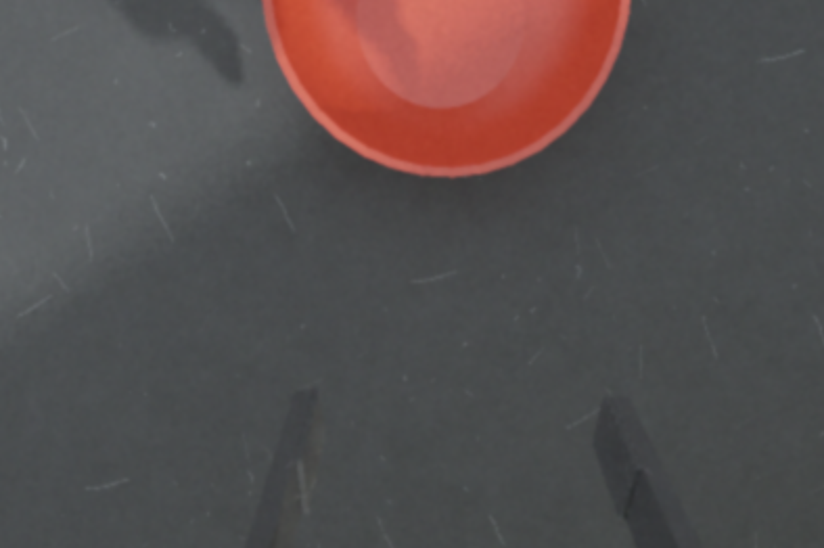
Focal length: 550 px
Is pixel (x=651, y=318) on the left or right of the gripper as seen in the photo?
right

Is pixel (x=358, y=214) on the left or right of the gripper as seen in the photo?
left

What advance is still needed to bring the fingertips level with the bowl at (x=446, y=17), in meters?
approx. 0.157 meters

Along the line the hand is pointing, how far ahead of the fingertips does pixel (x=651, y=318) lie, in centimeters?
approx. 11.9 centimeters

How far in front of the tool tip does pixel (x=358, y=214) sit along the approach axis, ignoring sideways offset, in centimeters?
approx. 13.0 centimeters

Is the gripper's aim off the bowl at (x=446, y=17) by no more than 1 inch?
no

